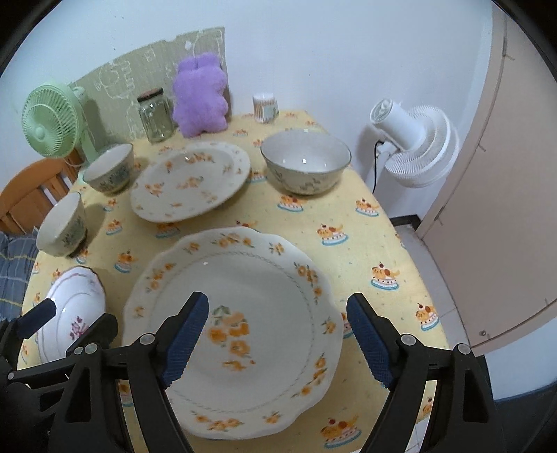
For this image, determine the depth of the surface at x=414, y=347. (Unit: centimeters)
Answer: 6.4
